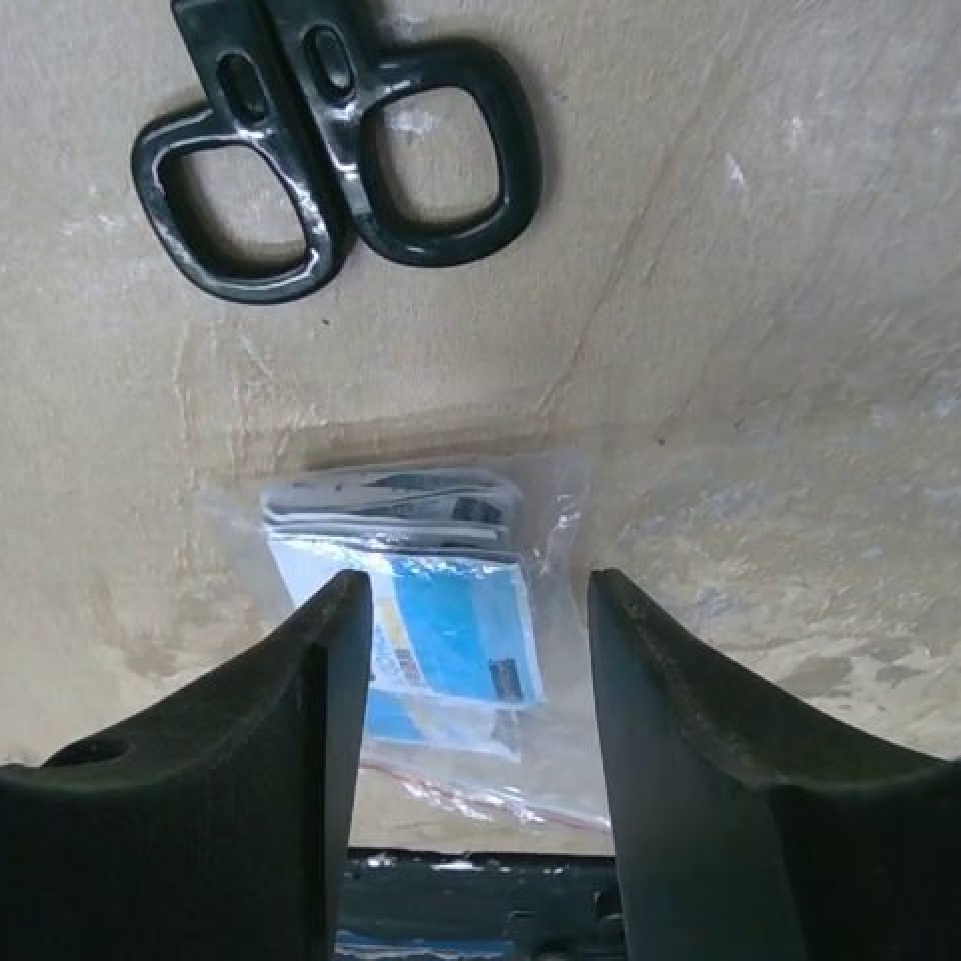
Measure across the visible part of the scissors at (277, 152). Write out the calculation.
Physical size ~ 6.1 cm
Opposite edges: (133, 152), (537, 152)
Apparent size = 537 - 133 = 404 px
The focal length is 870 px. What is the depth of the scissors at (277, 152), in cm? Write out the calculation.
Distance = focal length * physical size / apparent size = 870 * 6.1 / 404 = 13.1 cm
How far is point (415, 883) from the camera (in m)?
0.302
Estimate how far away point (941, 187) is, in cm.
12.6
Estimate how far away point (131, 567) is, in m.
0.206
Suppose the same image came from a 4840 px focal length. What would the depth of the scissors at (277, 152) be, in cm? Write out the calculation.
Distance = focal length * physical size / apparent size = 4840 * 6.1 / 404 = 73.1 cm
